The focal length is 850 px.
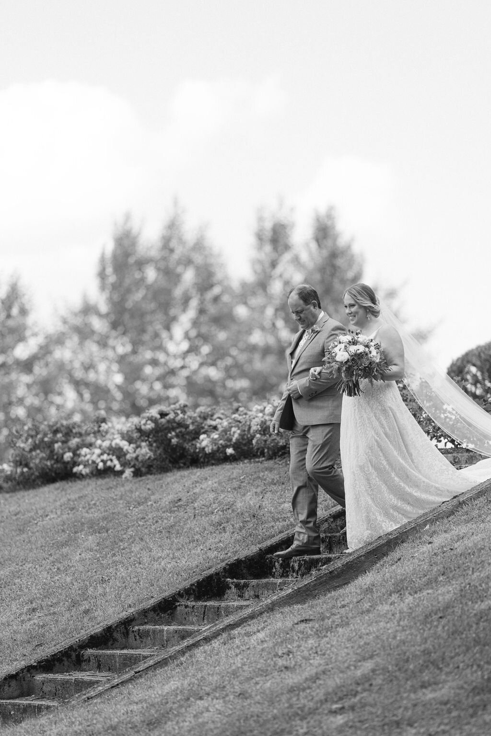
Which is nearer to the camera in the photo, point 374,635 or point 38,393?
point 374,635

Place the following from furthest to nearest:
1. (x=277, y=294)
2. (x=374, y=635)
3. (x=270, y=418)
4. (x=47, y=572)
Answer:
(x=277, y=294) → (x=270, y=418) → (x=47, y=572) → (x=374, y=635)

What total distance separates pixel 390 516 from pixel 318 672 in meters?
2.86

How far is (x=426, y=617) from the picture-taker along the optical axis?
16.4ft

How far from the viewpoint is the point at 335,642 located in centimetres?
514

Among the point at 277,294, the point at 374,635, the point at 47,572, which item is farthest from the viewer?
the point at 277,294

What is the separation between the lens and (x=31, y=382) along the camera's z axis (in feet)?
104

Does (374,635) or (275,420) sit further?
(275,420)

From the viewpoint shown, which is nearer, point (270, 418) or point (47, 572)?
point (47, 572)

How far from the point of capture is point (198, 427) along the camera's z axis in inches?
553

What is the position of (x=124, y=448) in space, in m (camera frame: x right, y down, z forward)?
(-2.06, 1.38, 14.47)

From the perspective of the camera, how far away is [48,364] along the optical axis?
31859 millimetres

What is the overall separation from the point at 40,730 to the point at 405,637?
2485mm

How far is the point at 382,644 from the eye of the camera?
4824 mm

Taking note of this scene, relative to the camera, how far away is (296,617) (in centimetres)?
588

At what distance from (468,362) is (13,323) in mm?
22817

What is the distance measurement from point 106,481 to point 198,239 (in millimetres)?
20854

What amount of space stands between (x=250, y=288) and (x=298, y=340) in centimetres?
2247

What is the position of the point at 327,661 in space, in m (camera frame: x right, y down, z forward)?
(0.47, 1.69, 4.90)

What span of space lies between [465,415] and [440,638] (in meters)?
4.16

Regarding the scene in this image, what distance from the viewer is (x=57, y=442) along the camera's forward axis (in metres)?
15.6

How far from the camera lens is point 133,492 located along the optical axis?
1268 centimetres

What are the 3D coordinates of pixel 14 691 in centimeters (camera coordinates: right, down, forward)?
(-187, 261, 684)
